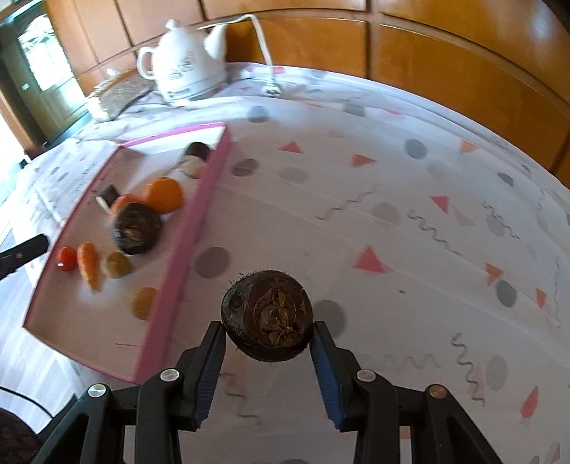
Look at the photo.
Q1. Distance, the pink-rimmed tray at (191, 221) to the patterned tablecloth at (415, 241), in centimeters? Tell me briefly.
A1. Just about 20cm.

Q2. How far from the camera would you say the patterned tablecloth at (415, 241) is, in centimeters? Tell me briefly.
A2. Its depth is about 21cm.

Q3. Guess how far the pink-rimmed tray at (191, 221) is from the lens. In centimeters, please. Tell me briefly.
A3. 20cm or so.

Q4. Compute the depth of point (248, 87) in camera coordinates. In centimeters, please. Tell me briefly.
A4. 43cm.

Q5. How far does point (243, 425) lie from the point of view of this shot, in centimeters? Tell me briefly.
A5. 12cm from the camera.

